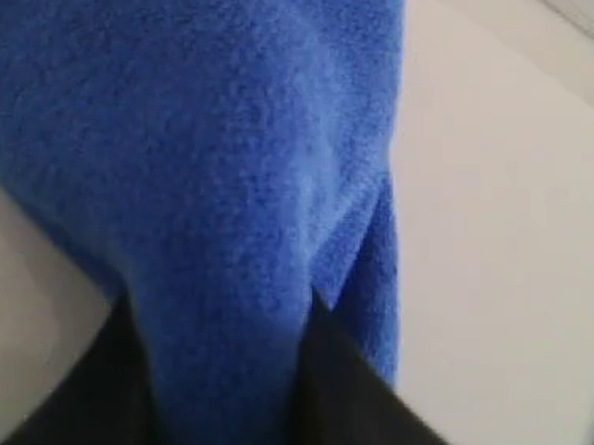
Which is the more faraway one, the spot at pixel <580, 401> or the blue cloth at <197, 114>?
spot at pixel <580, 401>
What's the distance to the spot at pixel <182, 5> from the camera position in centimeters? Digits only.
10.6
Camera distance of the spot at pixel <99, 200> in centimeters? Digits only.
10.6
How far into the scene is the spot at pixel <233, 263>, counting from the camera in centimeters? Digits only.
9.6
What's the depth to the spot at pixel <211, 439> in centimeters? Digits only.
9.4
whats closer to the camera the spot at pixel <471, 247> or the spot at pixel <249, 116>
spot at pixel <249, 116>
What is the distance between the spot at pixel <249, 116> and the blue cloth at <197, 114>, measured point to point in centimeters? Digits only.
0.7
